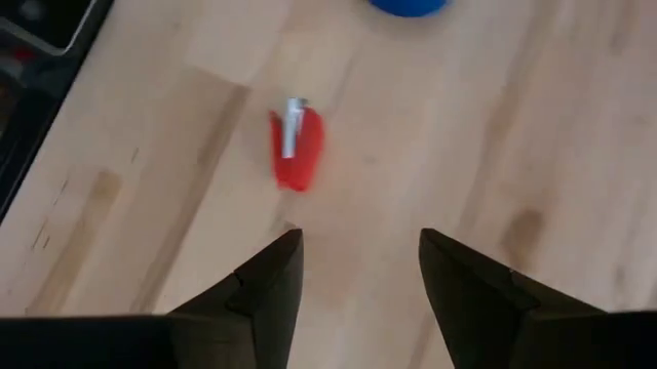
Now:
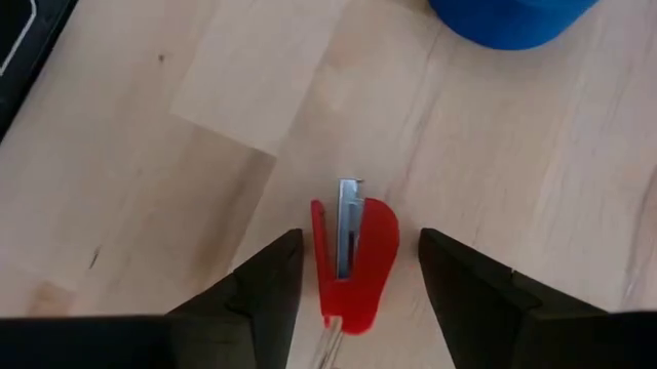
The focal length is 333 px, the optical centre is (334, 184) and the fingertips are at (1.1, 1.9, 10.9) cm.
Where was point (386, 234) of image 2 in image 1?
[318, 132]
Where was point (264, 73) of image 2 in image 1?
[244, 34]
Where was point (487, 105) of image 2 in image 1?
[395, 56]
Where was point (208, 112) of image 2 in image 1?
[207, 61]
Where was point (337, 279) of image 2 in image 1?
[285, 156]
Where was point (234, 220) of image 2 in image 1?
[223, 133]
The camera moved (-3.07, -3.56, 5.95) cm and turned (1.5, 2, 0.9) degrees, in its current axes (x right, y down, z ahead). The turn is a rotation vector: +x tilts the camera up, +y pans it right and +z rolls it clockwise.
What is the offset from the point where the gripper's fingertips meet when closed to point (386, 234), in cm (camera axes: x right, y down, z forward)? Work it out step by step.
In image 1: (318, 132)
Lens distortion: small
With the camera's turn undone = (318, 132) rotated by (-1.5, -2, -0.9) degrees = (306, 141)
Shift in y = 141 - 234 = -93 px
Pixels from centre = 141 - 184 = -43 px
Depth = (focal length × move down - pixels from centre × move ahead) / shift = (333 × (-3.56) - (-43) × 5.95) / (-93) = (-1185.48 - (-255.85)) / (-93) = -929.63 / (-93) = 10.0 cm
Right of the camera = (x - centre x) × depth / focal length = (386 - 334) × 10.0 / 333 = 1.6 cm
Down from the camera = (y - centre y) × depth / focal length = (234 - 184) × 10.0 / 333 = 1.5 cm
Offset = (right, down, depth) - fingertips = (1.6, 1.5, 10.0) - (1.1, 1.9, 10.9) = (0.5, -0.4, -0.9) cm
Would closing now pinch that exact spot? yes
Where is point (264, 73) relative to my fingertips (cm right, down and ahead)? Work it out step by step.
In image 1: (244, 34)
Lens distortion: small
With the camera's turn undone = (244, 34) rotated by (-1.5, -2, -0.9) degrees = (230, 44)
Shift in x = 230 - 264 = -34 px
Pixels from centre = 230 - 334 = -104 px
Depth = (focal length × move right - pixels from centre × move ahead) / shift = (333 × (-3.07) - (-104) × 5.95) / (-34) = (-1022.31 - (-618.8)) / (-34) = -403.51 / (-34) = 11.9 cm
Right of the camera = (x - centre x) × depth / focal length = (264 - 334) × 11.9 / 333 = -2.5 cm
Down from the camera = (y - centre y) × depth / focal length = (73 - 184) × 11.9 / 333 = -4.0 cm
Offset = (right, down, depth) - fingertips = (-2.5, -4.0, 11.9) - (1.1, 1.9, 10.9) = (-3.6, -5.9, 1.0) cm
Would closing now pinch that exact spot? no
